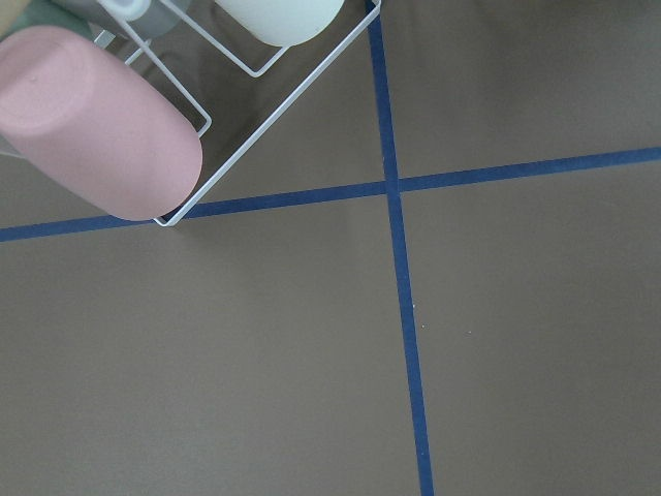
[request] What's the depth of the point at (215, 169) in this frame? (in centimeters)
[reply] 36.1 cm
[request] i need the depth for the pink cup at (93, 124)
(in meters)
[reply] 0.219 m
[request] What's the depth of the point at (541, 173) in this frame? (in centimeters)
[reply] 35.0 cm
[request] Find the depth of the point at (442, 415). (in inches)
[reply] 14.3 in
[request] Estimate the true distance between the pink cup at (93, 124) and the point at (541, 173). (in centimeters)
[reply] 29.3 cm
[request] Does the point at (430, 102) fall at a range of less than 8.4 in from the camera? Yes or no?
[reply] no
